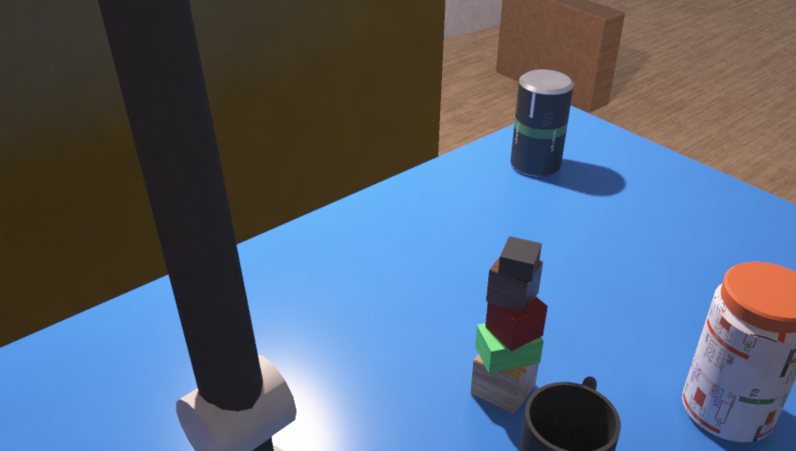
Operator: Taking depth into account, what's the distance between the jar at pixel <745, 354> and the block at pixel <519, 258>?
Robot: 18.6 cm
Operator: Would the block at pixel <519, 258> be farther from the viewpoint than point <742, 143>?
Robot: no
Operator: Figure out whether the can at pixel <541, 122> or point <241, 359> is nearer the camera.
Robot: point <241, 359>
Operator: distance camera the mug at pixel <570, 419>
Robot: 59.1 cm
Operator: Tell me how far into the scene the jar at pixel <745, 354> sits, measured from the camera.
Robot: 57.9 cm
